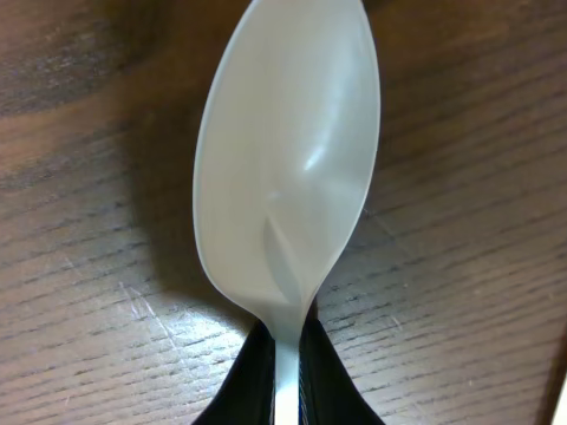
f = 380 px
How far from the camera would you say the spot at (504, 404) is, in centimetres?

Estimated at 10.9 cm.

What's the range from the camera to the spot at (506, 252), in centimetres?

Somewhere near 9.0 cm.

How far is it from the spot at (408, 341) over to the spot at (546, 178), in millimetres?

roughly 50 mm

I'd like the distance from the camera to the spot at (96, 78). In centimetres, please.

Around 7.2 cm.

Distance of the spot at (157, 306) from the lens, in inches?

I'd say 3.6 in.

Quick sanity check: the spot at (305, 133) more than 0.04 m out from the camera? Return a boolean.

True

